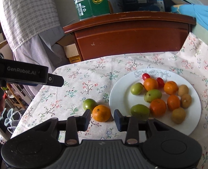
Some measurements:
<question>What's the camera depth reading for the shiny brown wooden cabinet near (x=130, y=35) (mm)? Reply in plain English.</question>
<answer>It's about 317 mm away.</answer>
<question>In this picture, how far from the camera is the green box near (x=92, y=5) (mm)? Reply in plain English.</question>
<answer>It's 258 mm away.</answer>
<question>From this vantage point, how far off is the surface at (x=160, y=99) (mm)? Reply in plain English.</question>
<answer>164 mm.</answer>
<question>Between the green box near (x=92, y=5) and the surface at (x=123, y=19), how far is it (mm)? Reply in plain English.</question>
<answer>That's roughly 112 mm.</answer>
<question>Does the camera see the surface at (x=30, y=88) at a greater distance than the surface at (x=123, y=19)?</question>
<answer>Yep</answer>
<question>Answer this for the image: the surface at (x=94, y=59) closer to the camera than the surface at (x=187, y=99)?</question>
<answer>Nope</answer>
